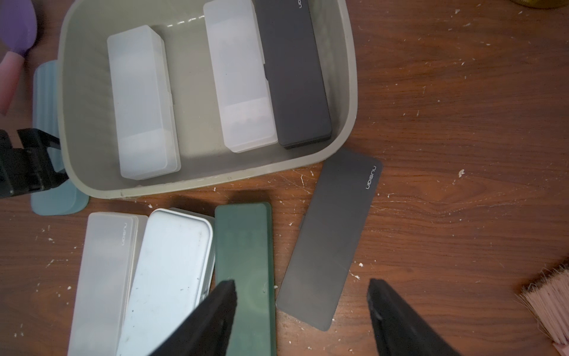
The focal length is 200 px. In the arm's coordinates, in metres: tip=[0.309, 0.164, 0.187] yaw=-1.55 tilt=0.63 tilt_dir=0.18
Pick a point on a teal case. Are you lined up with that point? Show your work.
Teal case: at (62, 200)
Where the gripper would land if it went straight down: (306, 245)
Offset right in the image ≈ -0.359 m
Offset up in the image ≈ 0.049 m
Image right, in the arm's axes = (cos(yaw), sin(yaw)) = (cos(-1.55), sin(-1.55)) = (0.021, -1.000)
Image up, in the arm's axes = (-sin(yaw), cos(yaw)) = (1.000, 0.021)
Move = offset right * image right + offset up * image up = -0.359 * (0.021, -1.000) + 0.049 * (1.000, 0.021) = (0.041, 0.360) m
New position = tip + move = (0.309, 0.164) + (0.041, 0.360) = (0.350, 0.524) m
Length of the move = sqrt(0.041^2 + 0.360^2) = 0.362 m
Lined up (within 0.02 m)? 0.362 >= 0.02, so no
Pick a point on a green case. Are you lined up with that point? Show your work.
Green case: at (244, 221)
Where the gripper would land if it went straight down: (306, 245)
Offset right in the image ≈ -0.077 m
Offset up in the image ≈ 0.026 m
Image right, in the arm's axes = (cos(yaw), sin(yaw)) = (cos(-1.55), sin(-1.55)) = (0.021, -1.000)
Image up, in the arm's axes = (-sin(yaw), cos(yaw)) = (1.000, 0.021)
Move = offset right * image right + offset up * image up = -0.077 * (0.021, -1.000) + 0.026 * (1.000, 0.021) = (0.024, 0.078) m
New position = tip + move = (0.309, 0.164) + (0.024, 0.078) = (0.333, 0.242) m
Length of the move = sqrt(0.024^2 + 0.078^2) = 0.082 m
Lined up (within 0.02 m)? 0.082 >= 0.02, so no
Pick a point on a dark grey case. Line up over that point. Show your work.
Dark grey case: at (344, 192)
Where the gripper would land if it went straight down: (306, 245)
Offset right in the image ≈ 0.047 m
Offset up in the image ≈ 0.060 m
Image right, in the arm's axes = (cos(yaw), sin(yaw)) = (cos(-1.55), sin(-1.55)) = (0.021, -1.000)
Image up, in the arm's axes = (-sin(yaw), cos(yaw)) = (1.000, 0.021)
Move = offset right * image right + offset up * image up = 0.047 * (0.021, -1.000) + 0.060 * (1.000, 0.021) = (0.061, -0.046) m
New position = tip + move = (0.309, 0.164) + (0.061, -0.046) = (0.370, 0.118) m
Length of the move = sqrt(0.061^2 + (-0.046)^2) = 0.076 m
Lined up before the move (within 0.02 m)? 0.076 >= 0.02, so no
